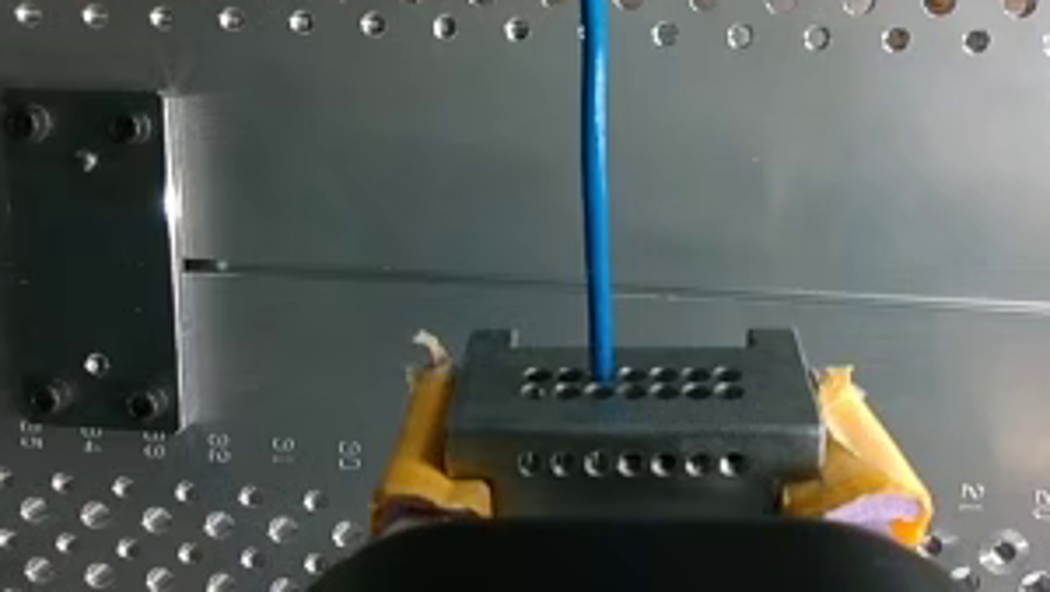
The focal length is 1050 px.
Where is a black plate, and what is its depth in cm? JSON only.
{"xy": [85, 257], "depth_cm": 30.6}
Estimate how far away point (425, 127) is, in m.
0.292
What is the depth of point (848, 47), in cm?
27.6
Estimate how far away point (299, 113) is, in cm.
29.5
